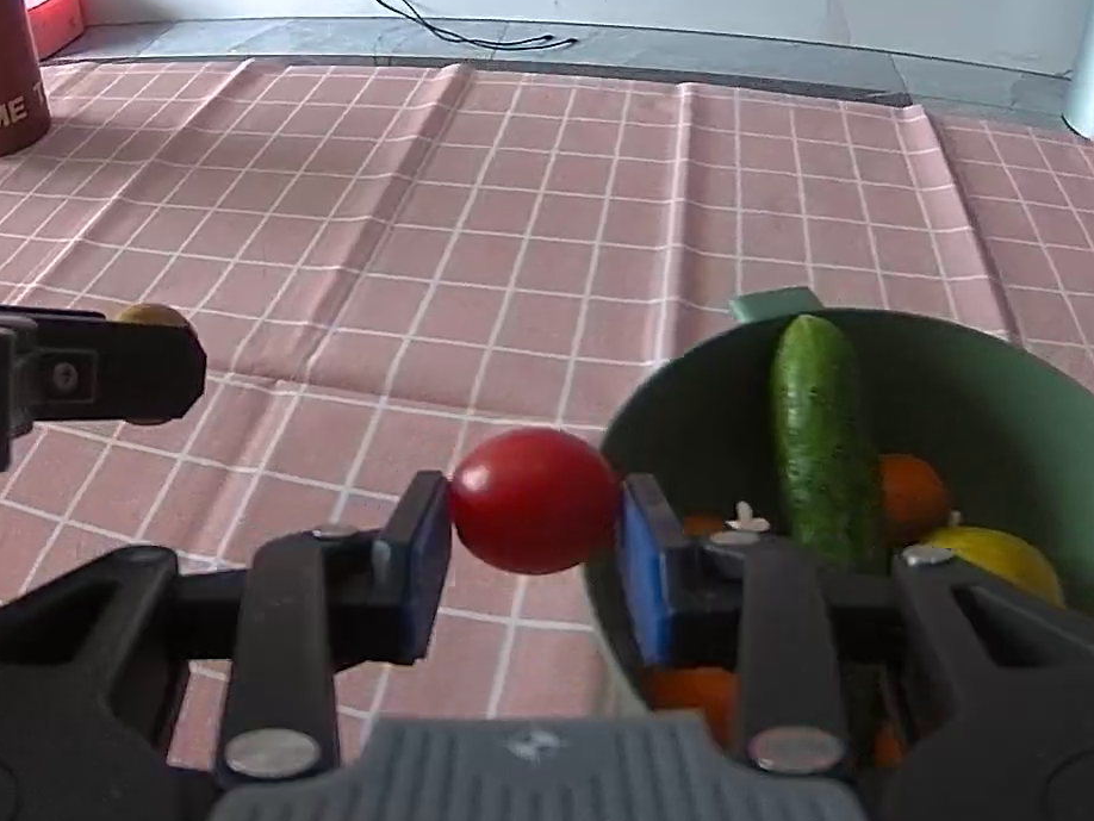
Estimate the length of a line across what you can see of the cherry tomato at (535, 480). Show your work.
Actual span ≈ 2.4 cm
Endpoints: (535, 427), (535, 576)
Span in the image = 576 - 427 = 149 px
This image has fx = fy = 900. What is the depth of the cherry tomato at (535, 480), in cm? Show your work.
Distance from the camera = focal length · actual span / span in the image = 900 · 2.4 / 149 = 14.5 cm
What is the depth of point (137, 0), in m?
1.904
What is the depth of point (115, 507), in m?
0.342
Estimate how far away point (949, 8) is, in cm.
165.3
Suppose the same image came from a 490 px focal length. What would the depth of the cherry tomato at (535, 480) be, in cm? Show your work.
Distance from the camera = focal length · actual span / span in the image = 490 · 2.4 / 149 = 7.9 cm
